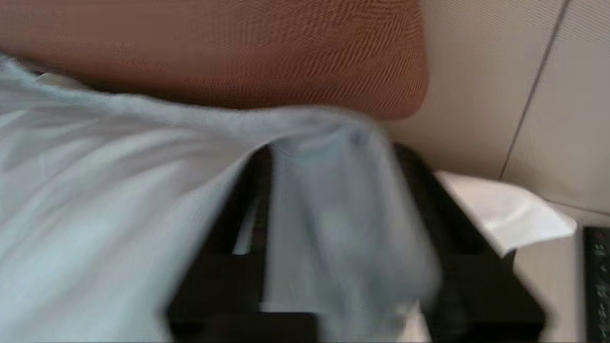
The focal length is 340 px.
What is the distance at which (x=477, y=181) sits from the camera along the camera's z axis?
301 mm

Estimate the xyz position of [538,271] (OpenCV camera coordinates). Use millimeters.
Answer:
(229, 98, 330)

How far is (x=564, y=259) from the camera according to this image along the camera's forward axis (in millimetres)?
327

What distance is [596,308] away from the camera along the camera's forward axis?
306 millimetres

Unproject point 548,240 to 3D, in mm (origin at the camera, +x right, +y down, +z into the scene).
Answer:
(242, 69, 334)

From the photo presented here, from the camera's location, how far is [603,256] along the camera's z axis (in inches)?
12.38

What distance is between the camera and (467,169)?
32.5 cm

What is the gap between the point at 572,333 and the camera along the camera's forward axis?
309mm

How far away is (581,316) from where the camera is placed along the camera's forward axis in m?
0.312

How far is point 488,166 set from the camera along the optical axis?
12.35 inches

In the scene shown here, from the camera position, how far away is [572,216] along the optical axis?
1.068 ft
